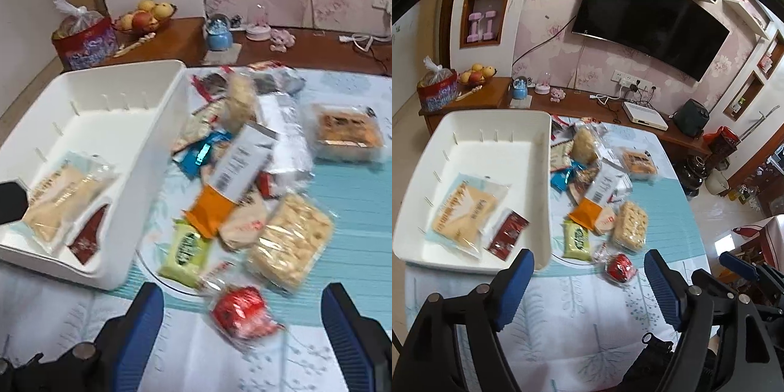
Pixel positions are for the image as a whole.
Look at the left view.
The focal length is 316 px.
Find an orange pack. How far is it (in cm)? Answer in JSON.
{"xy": [212, 211], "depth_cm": 32.0}
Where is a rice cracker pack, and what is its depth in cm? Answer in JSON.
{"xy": [289, 245], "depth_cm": 29.1}
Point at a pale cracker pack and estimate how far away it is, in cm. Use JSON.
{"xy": [66, 196], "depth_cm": 35.2}
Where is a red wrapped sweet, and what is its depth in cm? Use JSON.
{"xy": [243, 306], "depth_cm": 26.6}
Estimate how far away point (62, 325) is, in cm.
29.1
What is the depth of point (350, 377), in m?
0.083
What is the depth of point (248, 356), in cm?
26.5
